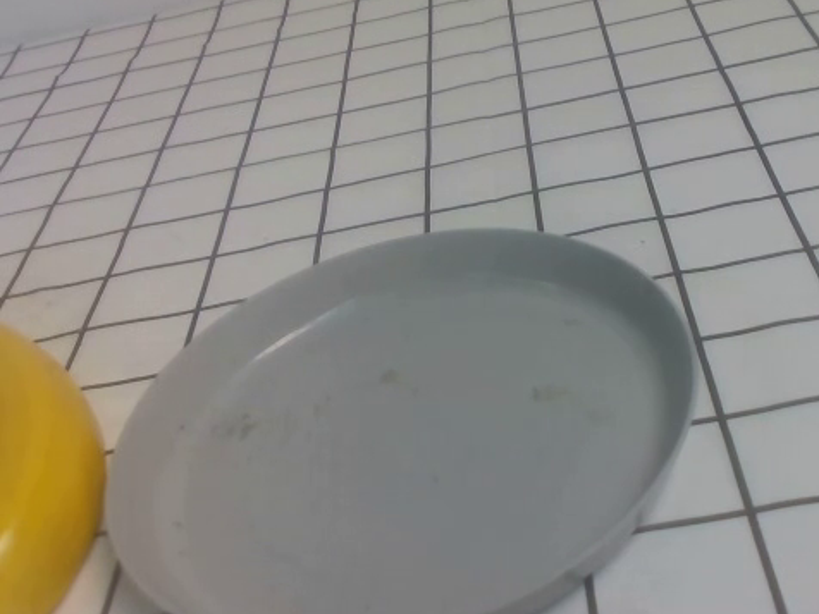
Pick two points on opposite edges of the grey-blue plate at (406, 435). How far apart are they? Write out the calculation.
True size ≈ 18.5 cm
Opposite edges: (108, 523), (694, 376)
Size in the image = √((694 − 108)² + (523 − 376)²) = 604 px
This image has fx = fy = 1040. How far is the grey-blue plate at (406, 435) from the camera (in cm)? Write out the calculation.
Depth = focal length × true size ÷ size in the image = 1040 × 18.5 ÷ 604 = 31.9 cm
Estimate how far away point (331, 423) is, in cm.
35.8
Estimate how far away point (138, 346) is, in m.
0.42
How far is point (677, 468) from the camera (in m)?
0.32
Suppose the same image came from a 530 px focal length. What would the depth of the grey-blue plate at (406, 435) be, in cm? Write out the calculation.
Depth = focal length × true size ÷ size in the image = 530 × 18.5 ÷ 604 = 16.2 cm
